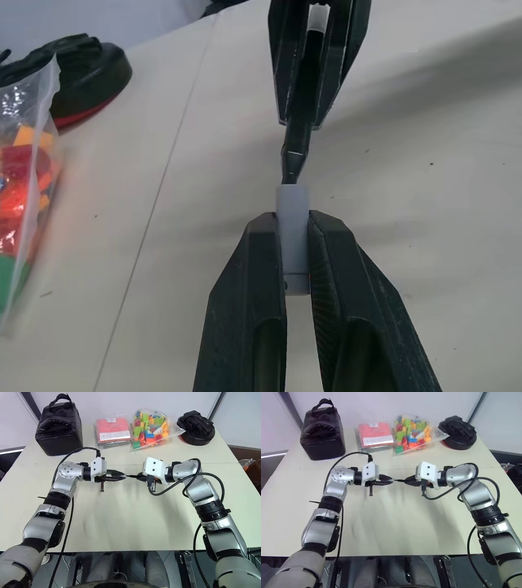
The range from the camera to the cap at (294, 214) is 9.2 centimetres.
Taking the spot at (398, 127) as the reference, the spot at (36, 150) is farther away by 9.2 centimetres.
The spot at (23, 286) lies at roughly 27.2 centimetres from the camera.
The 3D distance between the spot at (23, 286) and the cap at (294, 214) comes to 28.7 centimetres.
